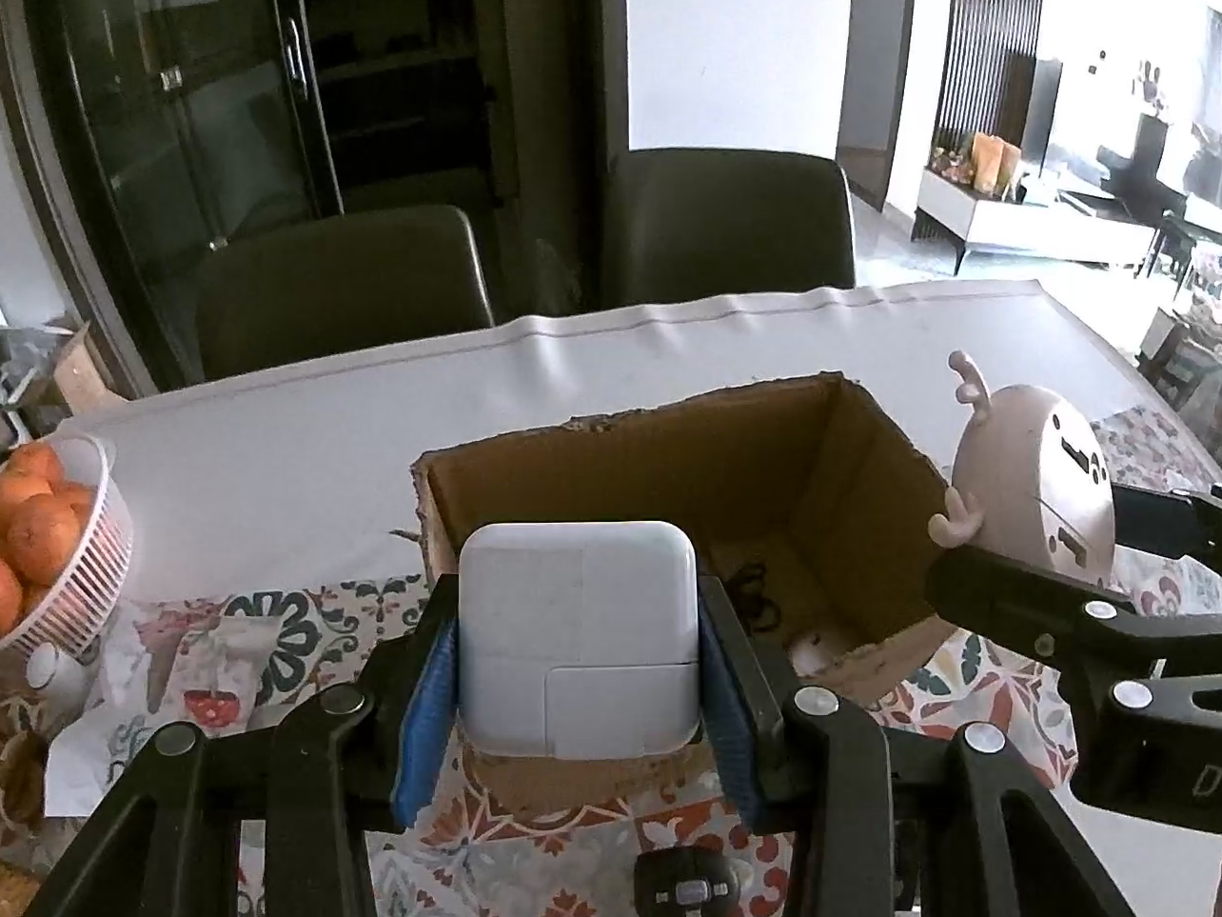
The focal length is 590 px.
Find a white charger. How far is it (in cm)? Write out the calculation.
Position in the image: (576, 619)
Endpoints: (458, 643), (697, 638)
Apparent size = sqrt((697 - 458)^2 + (643 - 638)^2) = 239 px
True size: about 4.2 cm
Depth = focal length * true size / apparent size = 590 * 4.2 / 239 = 10.4 cm
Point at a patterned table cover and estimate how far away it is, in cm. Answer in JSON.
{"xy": [497, 907], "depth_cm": 23.9}
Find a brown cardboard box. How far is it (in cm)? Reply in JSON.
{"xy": [798, 481], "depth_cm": 35.4}
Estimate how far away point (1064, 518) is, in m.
0.102
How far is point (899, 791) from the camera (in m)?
0.061
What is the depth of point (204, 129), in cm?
109.1
